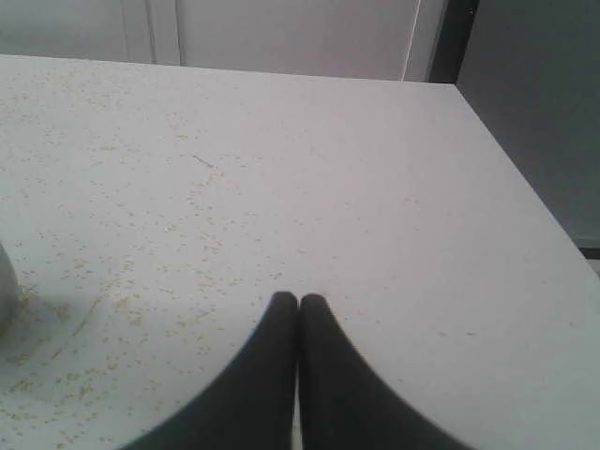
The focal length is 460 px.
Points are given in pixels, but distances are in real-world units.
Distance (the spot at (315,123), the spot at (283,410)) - 52.9 cm
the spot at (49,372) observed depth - 27.8 cm
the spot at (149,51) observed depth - 111.4 cm
